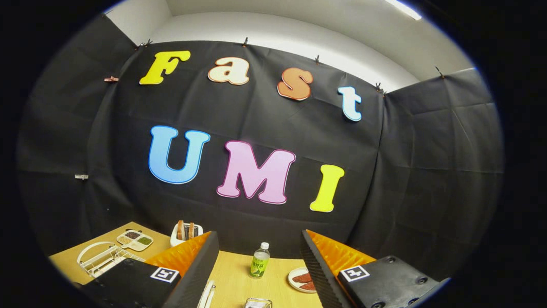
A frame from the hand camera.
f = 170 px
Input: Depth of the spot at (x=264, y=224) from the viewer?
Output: approximately 31.4 in
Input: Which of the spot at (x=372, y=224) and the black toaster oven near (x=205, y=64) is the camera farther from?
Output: can't see any black toaster oven
